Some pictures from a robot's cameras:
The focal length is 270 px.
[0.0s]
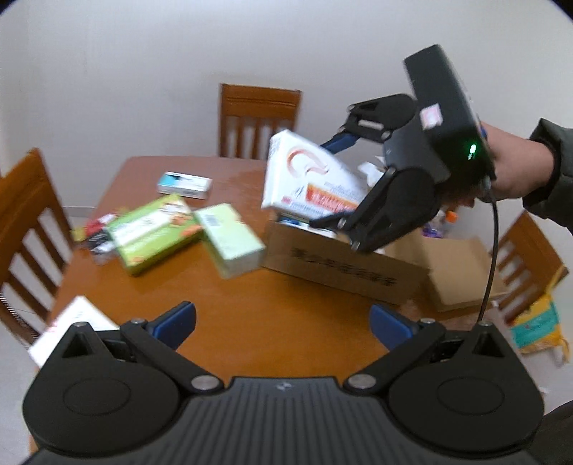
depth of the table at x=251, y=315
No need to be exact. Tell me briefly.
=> Approximately 396 millimeters.
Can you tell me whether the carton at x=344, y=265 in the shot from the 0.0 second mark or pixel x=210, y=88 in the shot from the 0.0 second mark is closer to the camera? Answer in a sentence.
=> The carton at x=344, y=265 in the shot from the 0.0 second mark is in front.
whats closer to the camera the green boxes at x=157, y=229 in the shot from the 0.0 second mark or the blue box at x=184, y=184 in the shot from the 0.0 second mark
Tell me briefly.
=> The green boxes, it seems.
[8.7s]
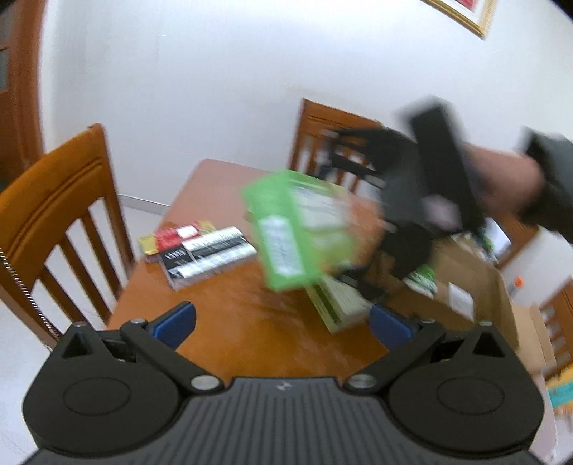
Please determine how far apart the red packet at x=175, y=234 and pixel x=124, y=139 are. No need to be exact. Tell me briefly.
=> Best guess: 1167 millimeters.
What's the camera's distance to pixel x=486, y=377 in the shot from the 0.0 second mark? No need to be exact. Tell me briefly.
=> 48 millimeters from the camera.
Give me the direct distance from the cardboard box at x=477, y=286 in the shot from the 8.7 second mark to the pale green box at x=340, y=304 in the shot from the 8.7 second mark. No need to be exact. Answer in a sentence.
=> It's about 389 millimeters.
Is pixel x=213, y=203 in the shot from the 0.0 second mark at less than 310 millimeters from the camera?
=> no
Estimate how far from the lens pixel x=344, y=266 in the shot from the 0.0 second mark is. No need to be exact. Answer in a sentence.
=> The camera is 419 millimeters from pixel x=344, y=266 in the shot from the 0.0 second mark.
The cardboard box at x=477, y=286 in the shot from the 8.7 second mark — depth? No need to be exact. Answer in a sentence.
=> It's roughly 491 millimeters from the lens.
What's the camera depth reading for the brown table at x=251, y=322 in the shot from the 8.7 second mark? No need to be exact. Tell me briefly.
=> 352 millimeters.
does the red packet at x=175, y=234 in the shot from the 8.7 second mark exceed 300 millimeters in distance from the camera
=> yes
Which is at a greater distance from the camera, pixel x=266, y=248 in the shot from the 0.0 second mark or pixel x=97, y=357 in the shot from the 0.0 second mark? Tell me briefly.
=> Probably pixel x=266, y=248 in the shot from the 0.0 second mark.
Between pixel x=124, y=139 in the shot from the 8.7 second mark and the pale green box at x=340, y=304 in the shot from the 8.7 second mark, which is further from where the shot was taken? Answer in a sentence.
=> It's pixel x=124, y=139 in the shot from the 8.7 second mark.
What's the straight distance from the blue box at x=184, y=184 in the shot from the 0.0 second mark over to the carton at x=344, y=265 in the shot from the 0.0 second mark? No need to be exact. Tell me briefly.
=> approx 388 millimeters
